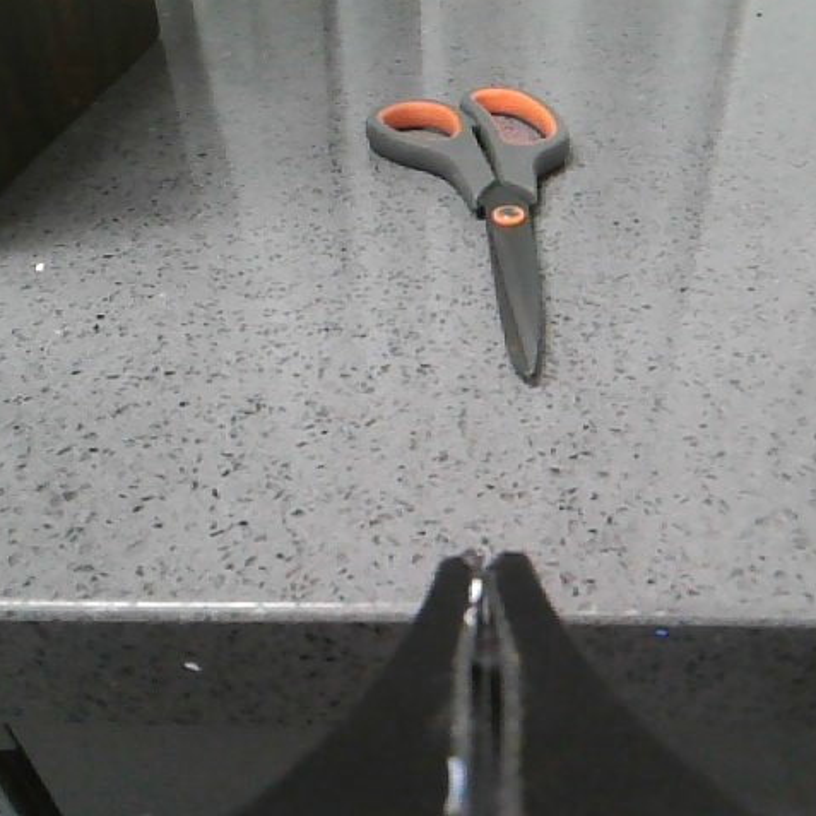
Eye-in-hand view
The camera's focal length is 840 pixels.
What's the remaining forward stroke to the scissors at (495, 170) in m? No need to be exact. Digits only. 0.22
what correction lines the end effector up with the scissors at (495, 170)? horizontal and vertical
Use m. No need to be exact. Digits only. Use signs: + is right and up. +0.01, +0.04
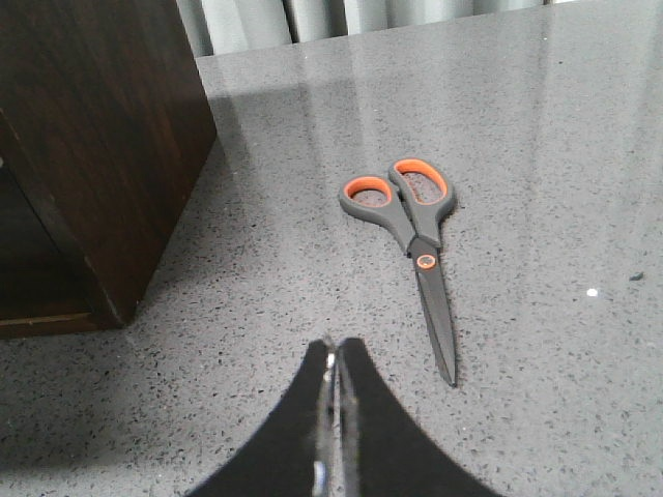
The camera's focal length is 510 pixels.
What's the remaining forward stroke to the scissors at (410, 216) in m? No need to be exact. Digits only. 0.23
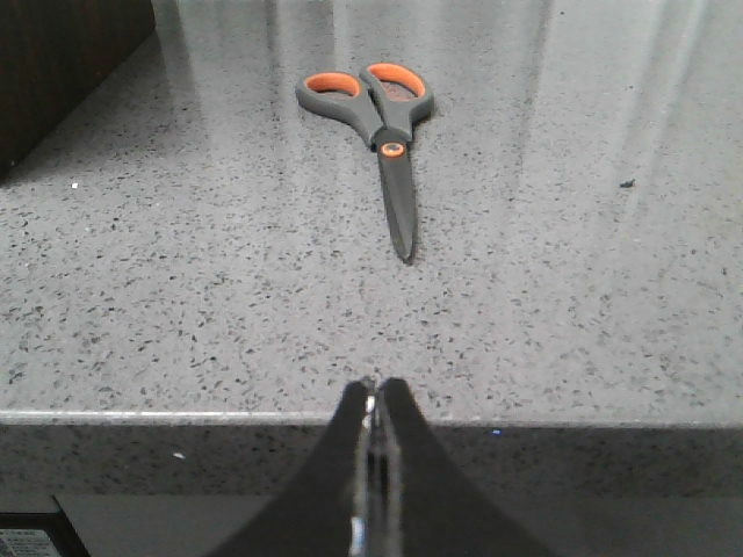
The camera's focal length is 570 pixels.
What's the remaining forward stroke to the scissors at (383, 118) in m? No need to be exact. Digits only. 0.22
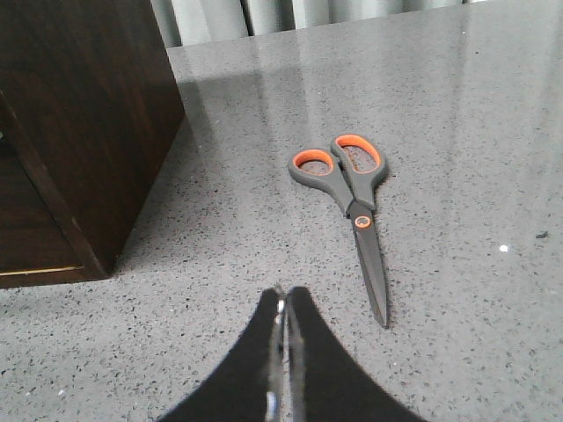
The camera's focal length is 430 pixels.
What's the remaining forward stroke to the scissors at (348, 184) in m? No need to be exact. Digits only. 0.23
